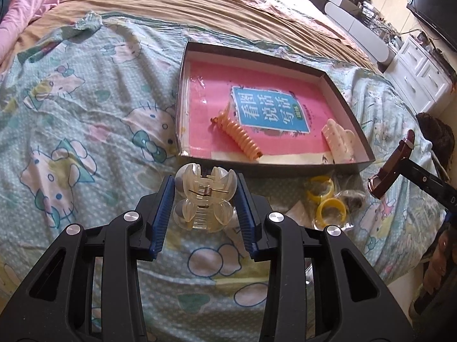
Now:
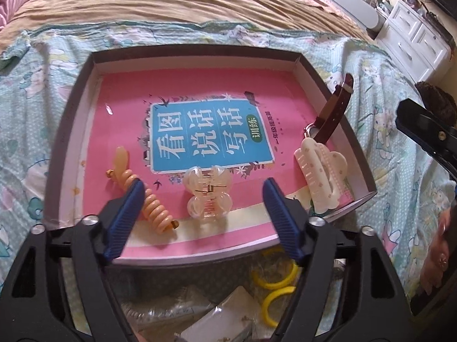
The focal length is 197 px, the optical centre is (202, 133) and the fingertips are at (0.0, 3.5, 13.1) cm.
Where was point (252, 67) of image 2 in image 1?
[292, 76]
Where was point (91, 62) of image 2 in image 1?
[186, 49]
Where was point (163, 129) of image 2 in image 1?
[243, 101]
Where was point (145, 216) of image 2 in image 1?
[243, 147]
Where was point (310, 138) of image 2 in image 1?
[332, 120]
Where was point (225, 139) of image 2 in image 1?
[281, 114]
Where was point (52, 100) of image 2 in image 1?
[153, 67]
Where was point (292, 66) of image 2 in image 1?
[318, 80]
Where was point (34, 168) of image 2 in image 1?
[140, 110]
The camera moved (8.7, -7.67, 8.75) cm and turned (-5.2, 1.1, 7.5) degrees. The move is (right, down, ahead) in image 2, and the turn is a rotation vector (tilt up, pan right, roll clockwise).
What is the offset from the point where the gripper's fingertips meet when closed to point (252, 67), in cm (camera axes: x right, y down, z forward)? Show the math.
Same point in image 1: (292, 76)
Lens distortion: too large to triangulate
Depth ≈ 26.6 cm
Right of the camera ≈ 7.2 cm
Down from the camera ≈ -9.5 cm
Offset = (right, down, depth) − fingertips = (7.2, -9.5, 26.6) − (0.0, 3.5, 13.1) = (7.2, -13.0, 13.5) cm
Between the fingers? no
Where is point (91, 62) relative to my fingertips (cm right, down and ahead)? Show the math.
Same point in image 1: (186, 49)
Lens distortion: too large to triangulate
Depth ≈ 20.6 cm
Right of the camera ≈ -13.9 cm
Down from the camera ≈ -8.8 cm
Offset = (right, down, depth) − fingertips = (-13.9, -8.8, 20.6) − (0.0, 3.5, 13.1) = (-13.9, -12.3, 7.5) cm
Between the fingers? no
